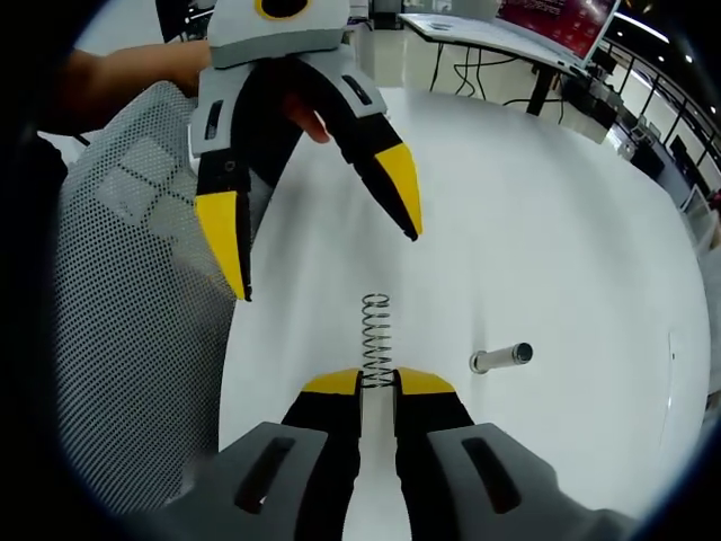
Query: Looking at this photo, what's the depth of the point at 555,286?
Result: 16.8 centimetres.
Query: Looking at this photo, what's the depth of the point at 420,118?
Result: 28.4 centimetres.
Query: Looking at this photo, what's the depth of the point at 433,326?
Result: 15.9 centimetres.
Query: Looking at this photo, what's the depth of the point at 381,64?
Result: 196.4 centimetres.
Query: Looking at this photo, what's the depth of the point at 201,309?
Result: 17.7 centimetres.
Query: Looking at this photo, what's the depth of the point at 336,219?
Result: 20.3 centimetres.
